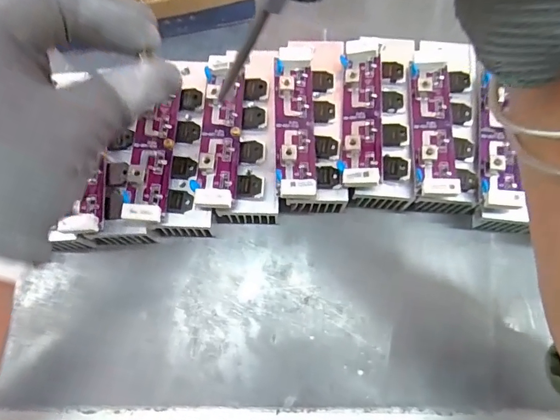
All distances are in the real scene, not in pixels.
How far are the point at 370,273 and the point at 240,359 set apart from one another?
10.9 cm

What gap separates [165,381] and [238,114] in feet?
0.621

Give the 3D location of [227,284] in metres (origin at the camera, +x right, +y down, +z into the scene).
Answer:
(-0.037, 0.053, 0.305)

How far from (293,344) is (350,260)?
0.071 m

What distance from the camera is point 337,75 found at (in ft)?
1.010

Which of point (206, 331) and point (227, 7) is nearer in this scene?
point (206, 331)

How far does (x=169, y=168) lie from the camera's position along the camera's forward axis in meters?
0.283

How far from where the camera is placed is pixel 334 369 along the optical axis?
11.37 inches

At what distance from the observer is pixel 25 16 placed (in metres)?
0.159

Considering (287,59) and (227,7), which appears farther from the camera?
(227,7)

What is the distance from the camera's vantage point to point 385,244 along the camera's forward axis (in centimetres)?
31.2

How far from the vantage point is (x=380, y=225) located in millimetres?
315

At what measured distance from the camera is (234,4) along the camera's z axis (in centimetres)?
33.8

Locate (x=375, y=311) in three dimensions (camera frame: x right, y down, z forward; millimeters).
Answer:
(67, 71, 299)

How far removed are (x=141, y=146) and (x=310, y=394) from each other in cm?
20.0

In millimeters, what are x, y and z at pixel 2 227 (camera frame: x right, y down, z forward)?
(-112, 7, 173)

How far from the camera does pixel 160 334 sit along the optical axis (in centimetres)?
30.0

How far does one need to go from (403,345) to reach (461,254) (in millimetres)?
77

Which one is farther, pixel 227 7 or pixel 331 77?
pixel 227 7

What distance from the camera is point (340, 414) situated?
284 mm

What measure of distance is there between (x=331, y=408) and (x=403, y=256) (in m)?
0.116
